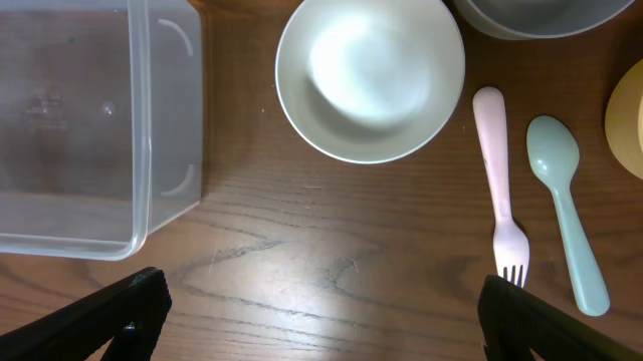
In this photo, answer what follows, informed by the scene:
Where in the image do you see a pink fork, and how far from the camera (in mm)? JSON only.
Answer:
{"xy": [499, 181], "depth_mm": 246}

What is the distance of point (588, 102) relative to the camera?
0.235 m

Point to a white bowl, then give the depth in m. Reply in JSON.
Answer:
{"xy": [371, 74], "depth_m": 0.249}

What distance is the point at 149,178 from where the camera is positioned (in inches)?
7.13

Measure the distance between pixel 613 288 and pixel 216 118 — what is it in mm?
340

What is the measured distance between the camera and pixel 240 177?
273 mm

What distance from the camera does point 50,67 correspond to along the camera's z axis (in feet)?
0.912

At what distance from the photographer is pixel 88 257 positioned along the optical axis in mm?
186

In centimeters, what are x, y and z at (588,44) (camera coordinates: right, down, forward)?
(19.2, -9.6, 23.0)

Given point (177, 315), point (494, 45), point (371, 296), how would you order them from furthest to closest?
1. point (177, 315)
2. point (371, 296)
3. point (494, 45)

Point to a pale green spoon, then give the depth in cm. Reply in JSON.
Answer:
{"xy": [565, 202], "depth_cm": 24.2}

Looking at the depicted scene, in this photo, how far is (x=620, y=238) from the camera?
0.244 metres

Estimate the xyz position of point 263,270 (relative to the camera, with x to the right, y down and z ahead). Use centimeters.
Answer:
(-4.7, 7.9, 28.1)

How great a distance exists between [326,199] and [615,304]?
0.238m

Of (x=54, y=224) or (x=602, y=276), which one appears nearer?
(x=602, y=276)

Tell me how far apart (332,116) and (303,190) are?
2.49 inches

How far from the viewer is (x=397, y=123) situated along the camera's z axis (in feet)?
0.823

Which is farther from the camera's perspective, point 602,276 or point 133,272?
point 133,272

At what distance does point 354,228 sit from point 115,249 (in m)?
0.167

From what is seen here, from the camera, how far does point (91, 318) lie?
6.8cm
